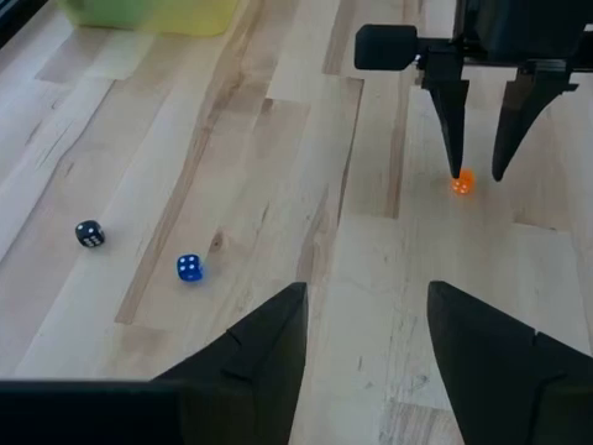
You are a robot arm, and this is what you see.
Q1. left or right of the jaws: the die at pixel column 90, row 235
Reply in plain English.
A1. Relative to the end effector, the die at pixel column 90, row 235 falls on the left.

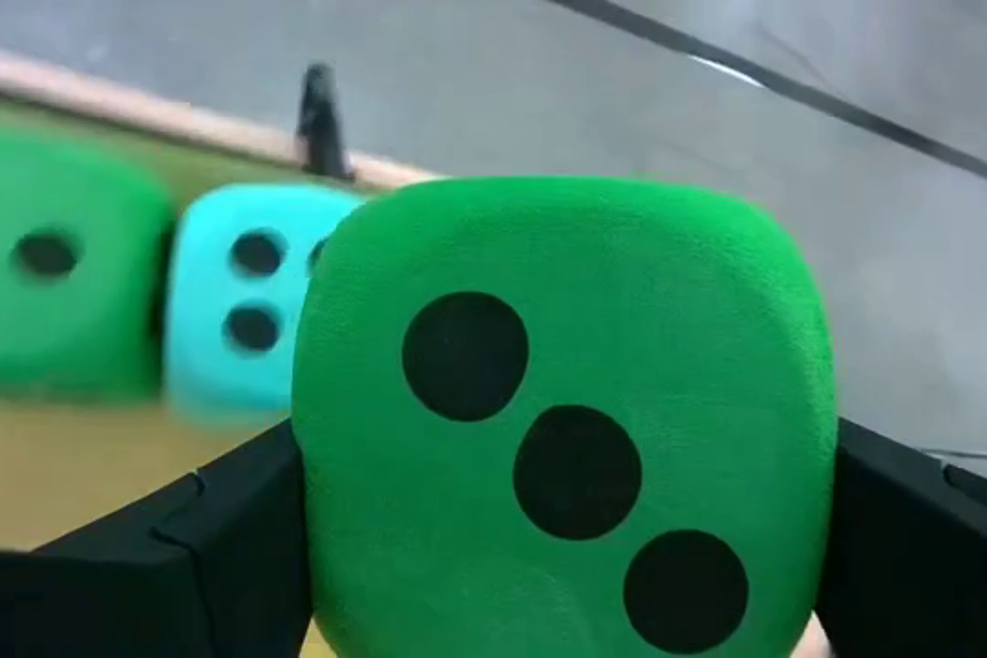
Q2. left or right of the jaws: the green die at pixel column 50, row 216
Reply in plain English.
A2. Relative to the end effector, the green die at pixel column 50, row 216 falls on the left.

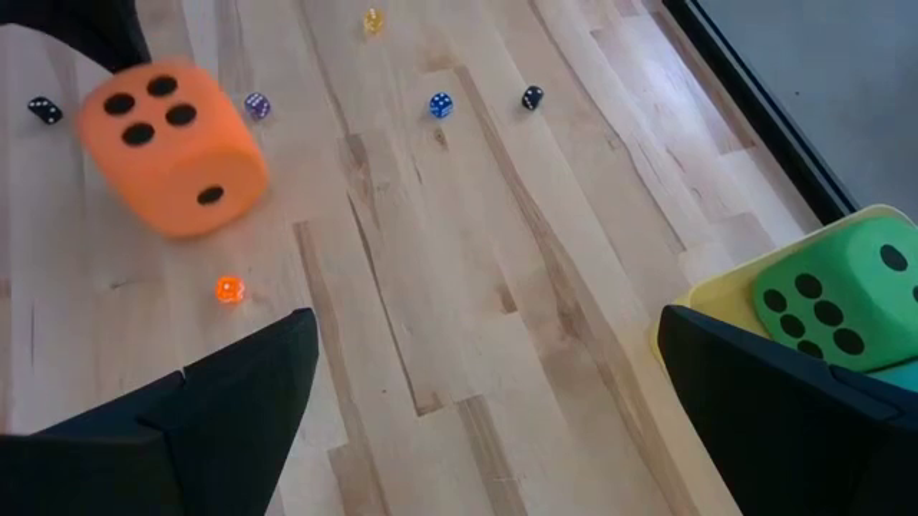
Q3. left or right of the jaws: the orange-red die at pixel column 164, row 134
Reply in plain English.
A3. Relative to the end effector, the orange-red die at pixel column 164, row 134 falls on the left.

